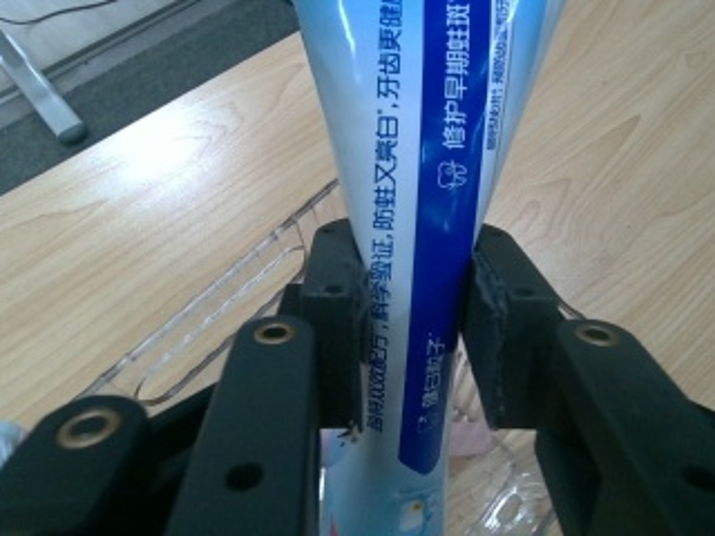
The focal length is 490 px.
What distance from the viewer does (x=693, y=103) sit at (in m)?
0.29

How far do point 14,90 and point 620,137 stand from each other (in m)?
1.50

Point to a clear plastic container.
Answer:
[229, 307]

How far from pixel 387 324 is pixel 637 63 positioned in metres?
0.32

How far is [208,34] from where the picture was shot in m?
1.36

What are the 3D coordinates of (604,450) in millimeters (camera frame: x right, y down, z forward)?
(30, 22, 57)

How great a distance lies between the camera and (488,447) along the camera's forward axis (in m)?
0.20

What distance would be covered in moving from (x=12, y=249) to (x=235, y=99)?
6.06 inches

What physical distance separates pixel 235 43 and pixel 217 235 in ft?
4.10

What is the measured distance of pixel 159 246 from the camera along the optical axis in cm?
26.1

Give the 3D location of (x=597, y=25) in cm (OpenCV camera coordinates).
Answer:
(16.9, -17.0, 33.1)

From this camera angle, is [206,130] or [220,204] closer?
[220,204]

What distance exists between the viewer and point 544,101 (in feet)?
0.97

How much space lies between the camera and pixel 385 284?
91 mm

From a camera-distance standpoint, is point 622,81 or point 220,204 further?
point 622,81

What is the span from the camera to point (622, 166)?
0.27 metres

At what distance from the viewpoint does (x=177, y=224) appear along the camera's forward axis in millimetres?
268

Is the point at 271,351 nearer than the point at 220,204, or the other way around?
the point at 271,351
